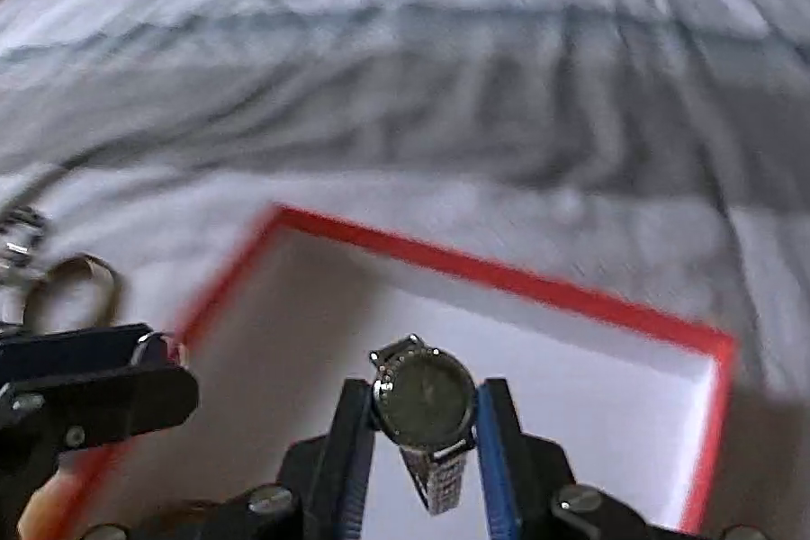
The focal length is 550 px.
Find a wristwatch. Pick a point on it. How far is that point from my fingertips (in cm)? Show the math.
Where the fingertips would meet: pixel (431, 402), depth ≈ 12.9 cm
Wristwatch: pixel (422, 398), depth ≈ 11.6 cm
Ahead = object depth - fingertip depth = 11.6 - 12.9 = -1.3 cm
Right of the fingertips ≈ -0.2 cm
Down from the fingertips ≈ -0.5 cm
Distance = √(ahead² + right² + down²) = √((-1.3)² + (-0.2)² + (-0.5)²) = 1.4 cm
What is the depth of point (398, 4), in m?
0.493
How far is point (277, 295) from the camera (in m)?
0.255
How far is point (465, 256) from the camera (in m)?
0.220
